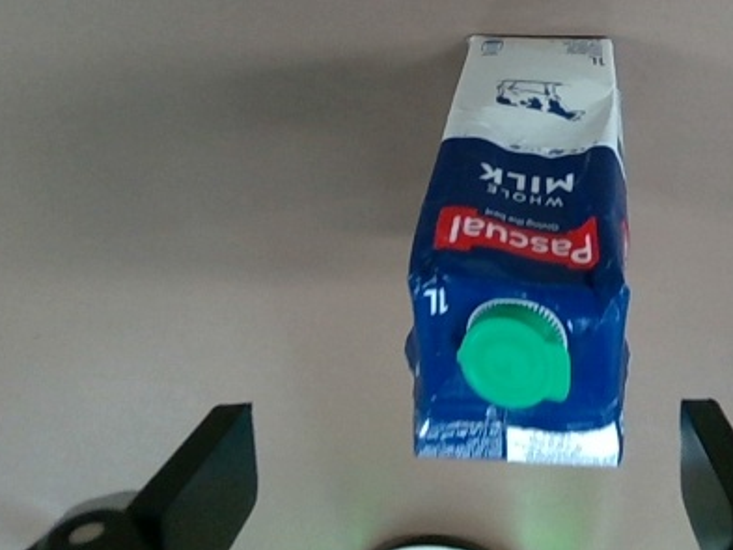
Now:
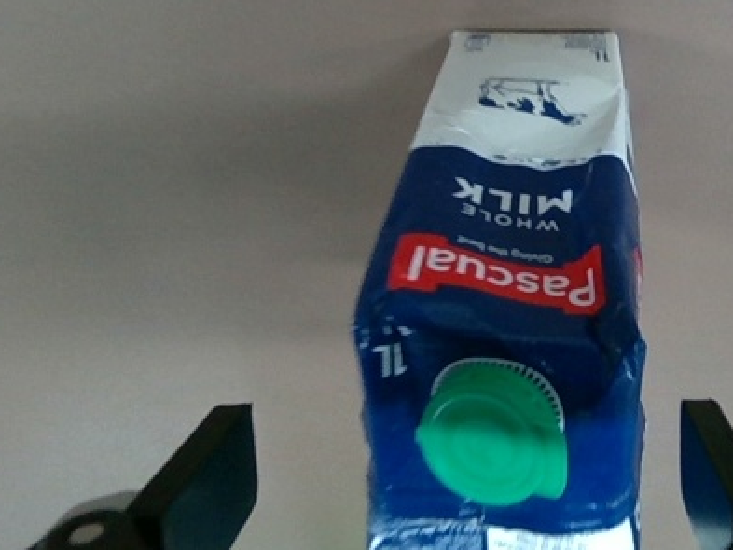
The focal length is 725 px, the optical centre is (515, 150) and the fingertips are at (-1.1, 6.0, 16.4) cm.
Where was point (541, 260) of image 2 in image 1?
[550, 228]
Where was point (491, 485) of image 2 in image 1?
[513, 393]
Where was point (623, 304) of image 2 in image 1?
[612, 261]
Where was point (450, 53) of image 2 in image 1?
[469, 56]
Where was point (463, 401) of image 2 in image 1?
[491, 332]
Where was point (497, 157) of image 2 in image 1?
[512, 147]
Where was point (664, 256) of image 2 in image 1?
[652, 231]
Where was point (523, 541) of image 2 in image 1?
[534, 441]
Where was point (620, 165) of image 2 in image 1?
[612, 153]
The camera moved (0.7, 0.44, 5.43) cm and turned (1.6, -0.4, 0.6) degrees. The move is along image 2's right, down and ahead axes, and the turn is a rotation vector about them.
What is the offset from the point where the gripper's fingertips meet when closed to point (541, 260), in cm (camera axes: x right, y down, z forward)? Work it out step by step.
Same point in image 1: (550, 228)
Lens distortion: small
Corrected for the turn = (550, 228) rotated by (-1.6, 0.4, -0.6) degrees = (556, 248)
Disparity in x = 556 - 541 = 15 px
Pixels from centre = 556 - 515 = 41 px
Depth = (focal length × move right - pixels from centre × move ahead) / disparity = (725 × 0.7 - 41 × 5.43) / 15 = (507.5 - 222.63) / 15 = 284.87 / 15 = 19.0 cm
Right of the camera = (x - centre x) × depth / focal length = (541 - 515) × 19.0 / 725 = 0.7 cm
Down from the camera = (y - centre y) × depth / focal length = (260 - 150) × 19.0 / 725 = 2.9 cm
Offset = (right, down, depth) - fingertips = (0.7, 2.9, 19.0) - (-1.1, 6.0, 16.4) = (1.8, -3.1, 2.6) cm
Between the fingers? no
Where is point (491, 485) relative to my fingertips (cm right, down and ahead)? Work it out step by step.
Same point in image 1: (513, 393)
Lens distortion: small
Corrected for the turn = (513, 393) rotated by (-1.6, 0.4, -0.6) degrees = (521, 416)
Disparity in y = 416 - 485 = -69 px
Pixels from centre = 416 - 150 = 266 px
Depth = (focal length × move down - pixels from centre × move ahead) / disparity = (725 × 0.44 - 266 × 5.43) / (-69) = (319 - 1444.38) / (-69) = -1125.38 / (-69) = 16.3 cm
Right of the camera = (x - centre x) × depth / focal length = (491 - 515) × 16.3 / 725 = -0.5 cm
Down from the camera = (y - centre y) × depth / focal length = (485 - 150) × 16.3 / 725 = 7.5 cm
Offset = (right, down, depth) - fingertips = (-0.5, 7.5, 16.3) - (-1.1, 6.0, 16.4) = (0.6, 1.5, -0.1) cm
Between the fingers? maybe
